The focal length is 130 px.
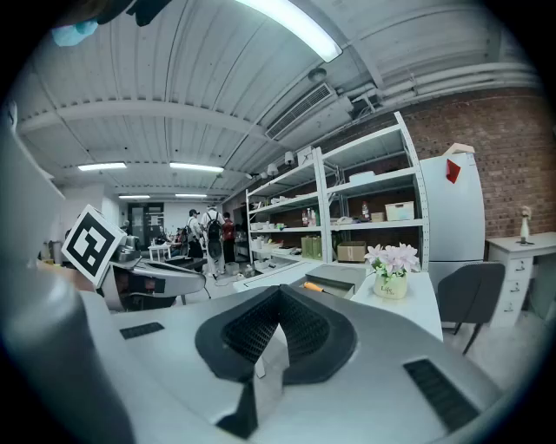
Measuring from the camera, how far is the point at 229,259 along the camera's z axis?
339.4cm

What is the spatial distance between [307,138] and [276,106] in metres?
0.757

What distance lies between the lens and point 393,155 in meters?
1.231

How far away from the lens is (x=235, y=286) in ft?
1.970

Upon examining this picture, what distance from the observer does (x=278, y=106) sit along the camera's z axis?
5.330 feet

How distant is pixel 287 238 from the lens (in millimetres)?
2890

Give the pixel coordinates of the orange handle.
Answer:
(314, 288)

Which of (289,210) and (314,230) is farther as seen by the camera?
(289,210)

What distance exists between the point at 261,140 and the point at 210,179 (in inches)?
106.55

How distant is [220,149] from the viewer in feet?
8.661

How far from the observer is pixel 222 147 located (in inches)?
102.42

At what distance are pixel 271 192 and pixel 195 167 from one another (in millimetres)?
1830

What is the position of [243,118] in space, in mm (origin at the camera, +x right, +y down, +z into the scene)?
(-591, -1774, 1847)

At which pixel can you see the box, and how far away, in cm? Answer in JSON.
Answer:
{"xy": [336, 277], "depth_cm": 51.6}

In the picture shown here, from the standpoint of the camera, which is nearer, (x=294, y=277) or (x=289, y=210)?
(x=294, y=277)

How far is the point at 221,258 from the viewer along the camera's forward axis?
3.020 meters

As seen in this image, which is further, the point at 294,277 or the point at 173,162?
the point at 173,162

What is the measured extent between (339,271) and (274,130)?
2272 millimetres

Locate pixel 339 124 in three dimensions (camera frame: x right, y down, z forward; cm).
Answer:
(94.7, -154.1, 166.7)
